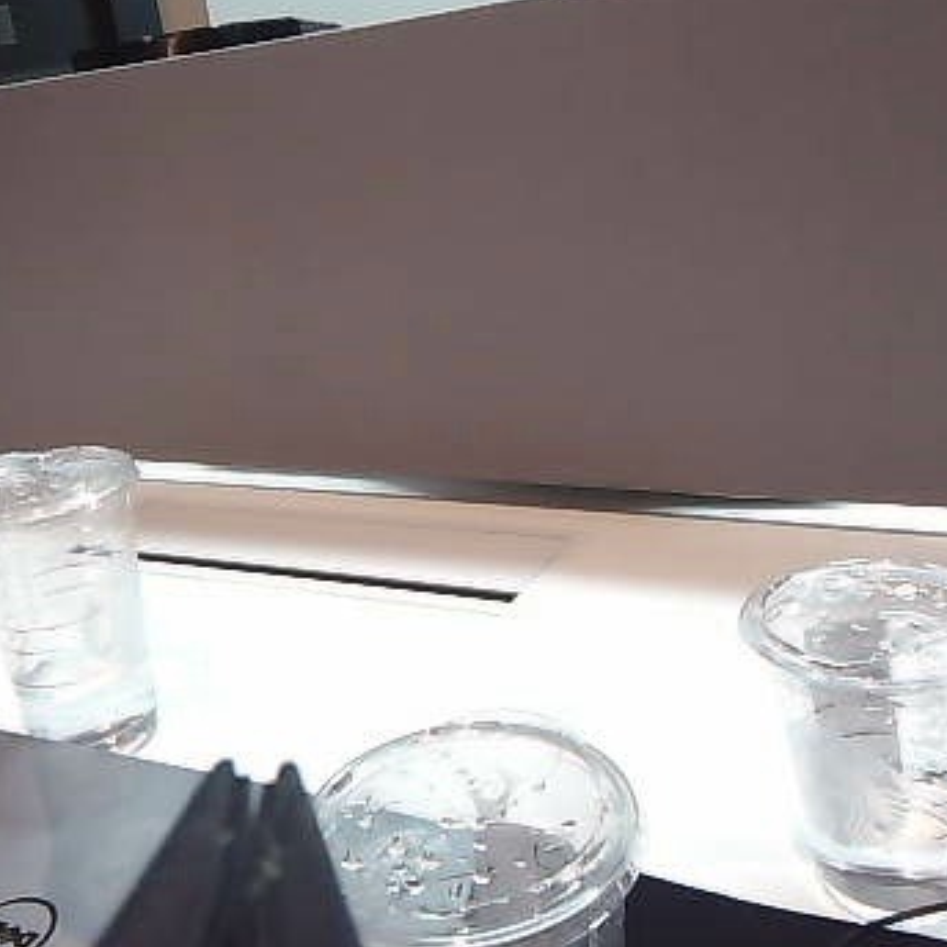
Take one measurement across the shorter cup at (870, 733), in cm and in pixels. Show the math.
Actual span ≈ 11.2 cm
Endpoints: (855, 877), (890, 560)
Apparent span = sqrt((890 - 855)^2 + (877 - 560)^2) = 319 px
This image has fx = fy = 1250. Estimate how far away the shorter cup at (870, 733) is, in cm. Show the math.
Depth = focal length * actual span / apparent span = 1250 * 11.2 / 319 = 43.9 cm
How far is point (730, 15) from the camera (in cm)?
69.1
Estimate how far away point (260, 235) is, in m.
0.909
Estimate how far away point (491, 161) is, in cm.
79.4
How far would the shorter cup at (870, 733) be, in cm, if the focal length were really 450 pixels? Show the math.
Depth = focal length * actual span / apparent span = 450 * 11.2 / 319 = 15.8 cm
